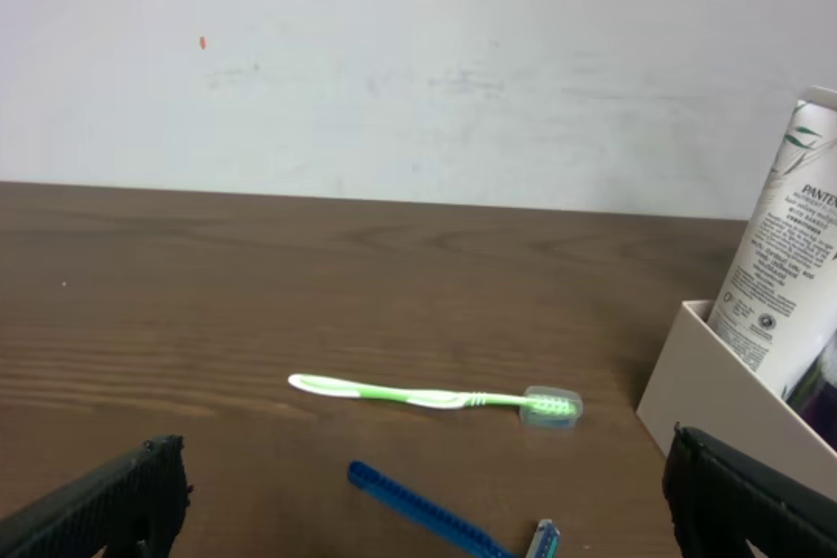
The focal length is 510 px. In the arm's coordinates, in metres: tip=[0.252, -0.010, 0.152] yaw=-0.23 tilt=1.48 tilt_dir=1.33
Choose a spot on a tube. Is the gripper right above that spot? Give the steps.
Tube: at (826, 230)
Where the gripper would land: below the picture
Gap right in the picture: about 0.177 m
Gap up in the picture: about 0.130 m
Picture right, in the arm's axes = (cos(yaw), sin(yaw)) = (cos(-0.23), sin(-0.23)) = (0.974, -0.228)
Picture up, in the arm's axes = (-sin(yaw), cos(yaw)) = (0.228, 0.974)
Move = gap right * picture right + gap up * picture up = 0.177 * (0.974, -0.228) + 0.130 * (0.228, 0.974) = (0.202, 0.086) m
New position = tip + move = (0.252, -0.010) + (0.202, 0.086) = (0.454, 0.076) m
Distance to move = sqrt(0.202^2 + 0.086^2) = 0.220 m
Lined up (within 0.02 m)? 0.220 >= 0.02, so no
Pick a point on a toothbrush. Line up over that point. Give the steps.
Toothbrush: at (552, 405)
Where the gripper would land: below the picture
Gap right in the picture: about 0.100 m
Gap up in the picture: about 0.165 m
Picture right, in the arm's axes = (cos(yaw), sin(yaw)) = (cos(-0.23), sin(-0.23)) = (0.974, -0.228)
Picture up, in the arm's axes = (-sin(yaw), cos(yaw)) = (0.228, 0.974)
Move = gap right * picture right + gap up * picture up = 0.100 * (0.974, -0.228) + 0.165 * (0.228, 0.974) = (0.135, 0.138) m
New position = tip + move = (0.252, -0.010) + (0.135, 0.138) = (0.387, 0.128) m
Distance to move = sqrt(0.135^2 + 0.138^2) = 0.193 m
Lined up to begin with (within 0.02 m)? 0.193 >= 0.02, so no
